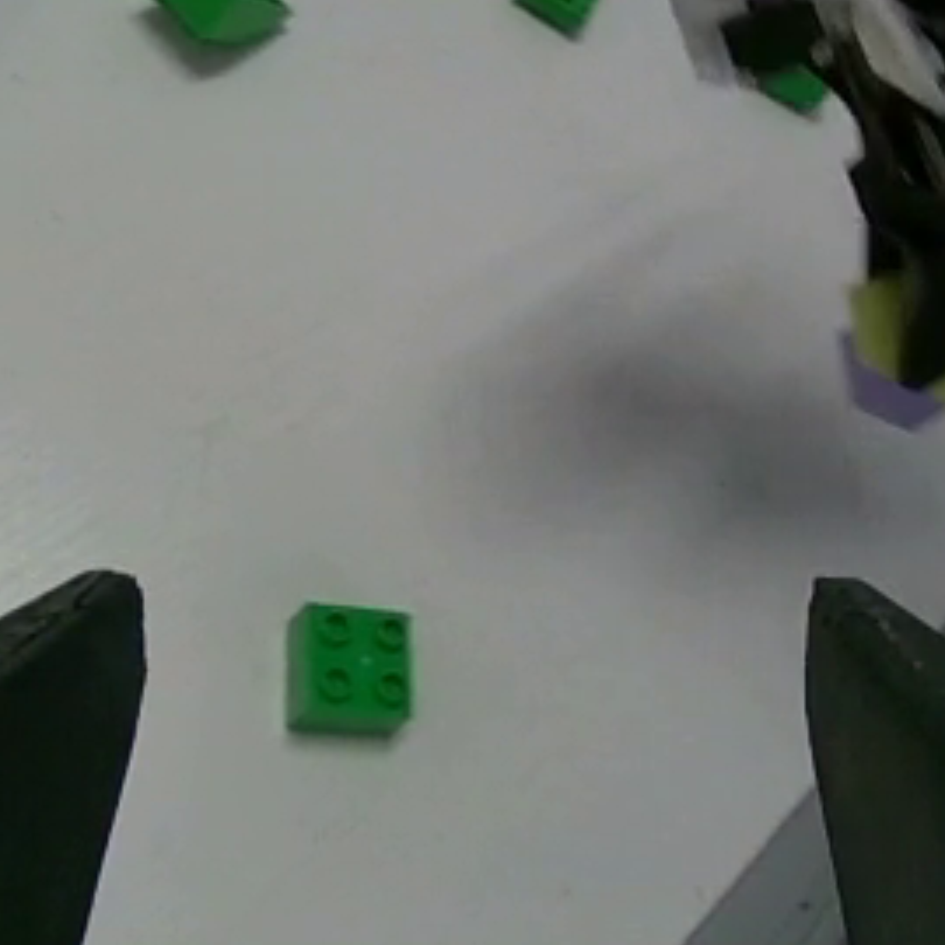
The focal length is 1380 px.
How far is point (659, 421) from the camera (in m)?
0.49
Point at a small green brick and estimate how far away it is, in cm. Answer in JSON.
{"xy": [351, 684], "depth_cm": 38.0}
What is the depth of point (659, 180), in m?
0.55
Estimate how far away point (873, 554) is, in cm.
51.1
